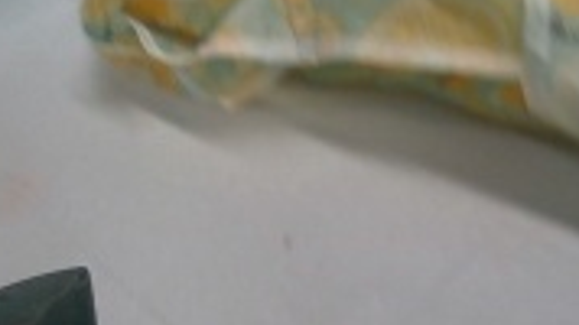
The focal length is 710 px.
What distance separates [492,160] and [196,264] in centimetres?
10.4

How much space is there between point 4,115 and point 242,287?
0.16m

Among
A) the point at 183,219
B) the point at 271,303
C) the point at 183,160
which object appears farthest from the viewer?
the point at 183,160

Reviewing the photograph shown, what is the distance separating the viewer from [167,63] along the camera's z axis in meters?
0.28

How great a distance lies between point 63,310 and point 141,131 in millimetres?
211

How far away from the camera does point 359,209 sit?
233mm

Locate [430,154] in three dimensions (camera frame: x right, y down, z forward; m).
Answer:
(0.050, -0.003, 0.245)

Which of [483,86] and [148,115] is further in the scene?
[148,115]

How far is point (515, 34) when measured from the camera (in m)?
0.21

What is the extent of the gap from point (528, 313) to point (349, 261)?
57mm

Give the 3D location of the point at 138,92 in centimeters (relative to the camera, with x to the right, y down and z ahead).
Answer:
(-6.1, -2.8, 31.0)

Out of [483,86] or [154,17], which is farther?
[154,17]

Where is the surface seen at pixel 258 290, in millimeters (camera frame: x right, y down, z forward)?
(-9, 40, 217)

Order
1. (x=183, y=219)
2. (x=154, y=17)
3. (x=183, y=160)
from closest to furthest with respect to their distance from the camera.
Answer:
(x=183, y=219) → (x=183, y=160) → (x=154, y=17)

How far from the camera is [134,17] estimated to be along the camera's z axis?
297mm

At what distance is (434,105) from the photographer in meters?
0.26

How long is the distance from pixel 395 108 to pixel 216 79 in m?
0.07

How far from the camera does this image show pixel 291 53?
9.98 inches

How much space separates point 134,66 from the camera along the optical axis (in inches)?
12.31

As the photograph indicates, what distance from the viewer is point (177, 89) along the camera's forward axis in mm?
301

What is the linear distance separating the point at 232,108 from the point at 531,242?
132 mm

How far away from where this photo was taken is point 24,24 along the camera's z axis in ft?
1.24

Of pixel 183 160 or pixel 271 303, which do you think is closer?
pixel 271 303
